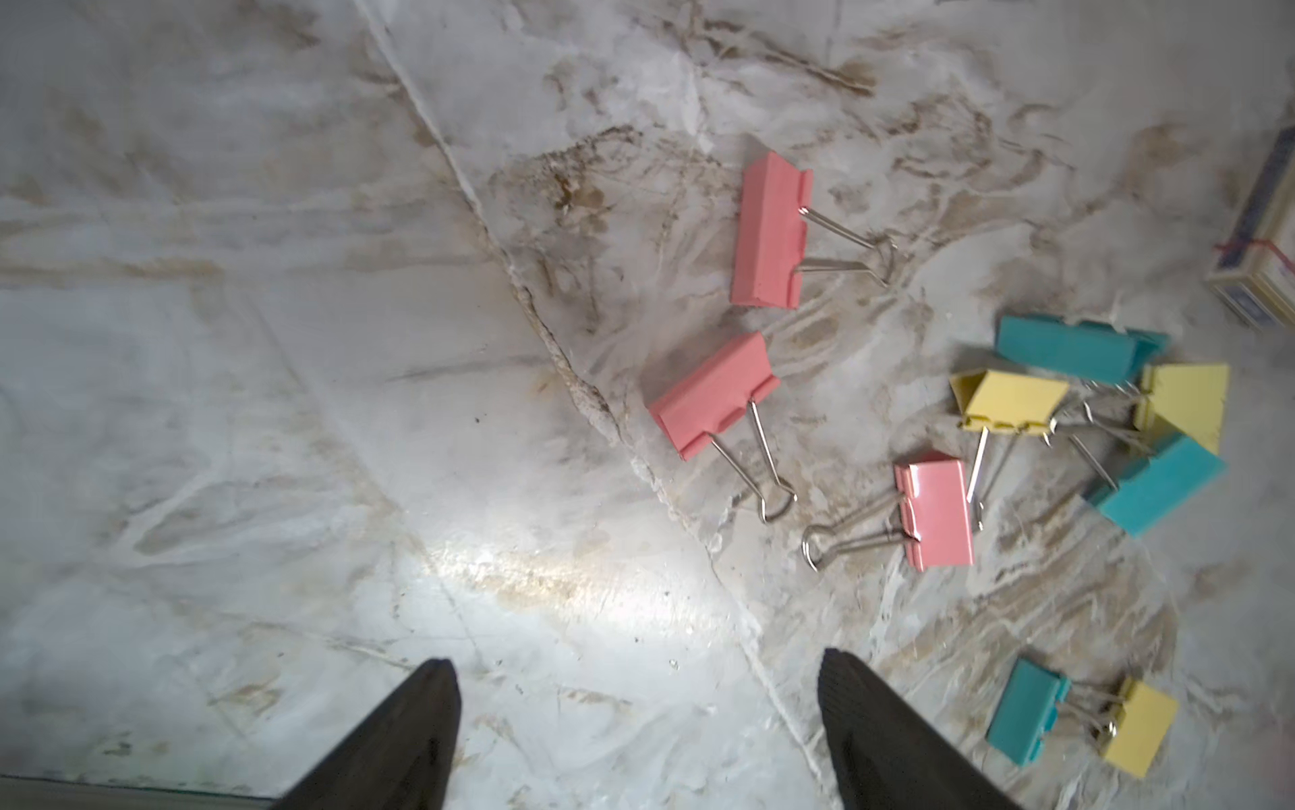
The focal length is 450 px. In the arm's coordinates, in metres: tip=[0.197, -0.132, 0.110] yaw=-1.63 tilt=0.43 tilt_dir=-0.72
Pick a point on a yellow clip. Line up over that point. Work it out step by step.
Yellow clip: pixel (1009, 403)
Going straight down, the gripper lands at: (575, 520)
Gap right in the image ≈ 0.203 m
Gap up in the image ≈ 0.042 m
Image right, in the arm's axes = (cos(yaw), sin(yaw)) = (cos(-1.63), sin(-1.63)) = (-0.059, -0.998)
Image up, in the arm's axes = (-sin(yaw), cos(yaw)) = (0.998, -0.059)
Move = gap right × image right + gap up × image up = 0.203 × (-0.059, -0.998) + 0.042 × (0.998, -0.059) = (0.030, -0.205) m
Target = tip + move = (0.197, -0.132) + (0.030, -0.205) = (0.227, -0.337) m
Distance to move = √(0.030² + (-0.205)²) = 0.207 m
Already lined up (within 0.02 m)? 0.207 ≥ 0.02, so no
